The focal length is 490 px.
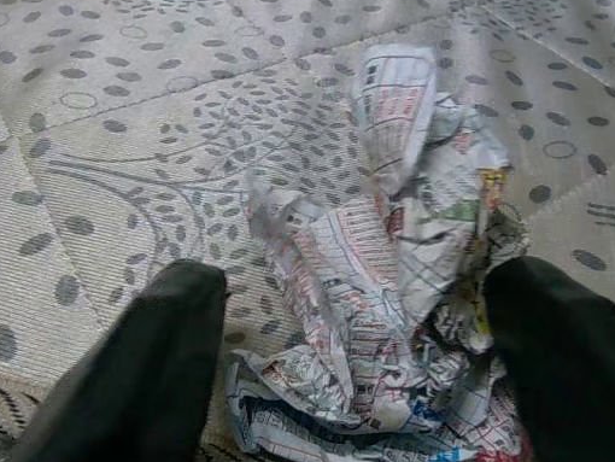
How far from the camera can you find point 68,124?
0.476 ft

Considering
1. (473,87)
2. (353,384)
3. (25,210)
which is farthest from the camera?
(473,87)

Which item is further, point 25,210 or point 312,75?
point 312,75

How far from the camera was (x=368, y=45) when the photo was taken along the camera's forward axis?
0.597 feet

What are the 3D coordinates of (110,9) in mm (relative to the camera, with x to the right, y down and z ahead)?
(-74, -84, 190)

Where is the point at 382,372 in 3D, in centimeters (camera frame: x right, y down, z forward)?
(1.3, 2.4, 8.3)

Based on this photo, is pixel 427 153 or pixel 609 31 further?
pixel 609 31

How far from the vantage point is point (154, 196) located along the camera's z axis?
0.129 meters

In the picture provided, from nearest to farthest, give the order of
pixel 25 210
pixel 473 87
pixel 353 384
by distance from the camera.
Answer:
pixel 353 384 → pixel 25 210 → pixel 473 87

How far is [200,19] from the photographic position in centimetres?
18.7

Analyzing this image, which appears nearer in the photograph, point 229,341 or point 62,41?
point 229,341

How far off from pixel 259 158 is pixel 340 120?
0.031 metres

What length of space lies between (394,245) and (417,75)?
1.39 inches

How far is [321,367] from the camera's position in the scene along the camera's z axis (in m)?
0.092

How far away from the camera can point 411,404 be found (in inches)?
3.26

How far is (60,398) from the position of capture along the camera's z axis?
6.2 centimetres

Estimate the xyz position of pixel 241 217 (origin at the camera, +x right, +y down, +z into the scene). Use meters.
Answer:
(-0.016, -0.003, 0.124)

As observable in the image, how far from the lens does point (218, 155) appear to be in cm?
14.0

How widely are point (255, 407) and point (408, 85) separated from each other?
70mm

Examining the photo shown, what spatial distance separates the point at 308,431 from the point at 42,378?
2.12 inches

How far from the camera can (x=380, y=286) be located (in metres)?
0.095

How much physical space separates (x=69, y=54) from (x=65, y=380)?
13.9 cm

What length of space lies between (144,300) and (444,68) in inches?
5.49
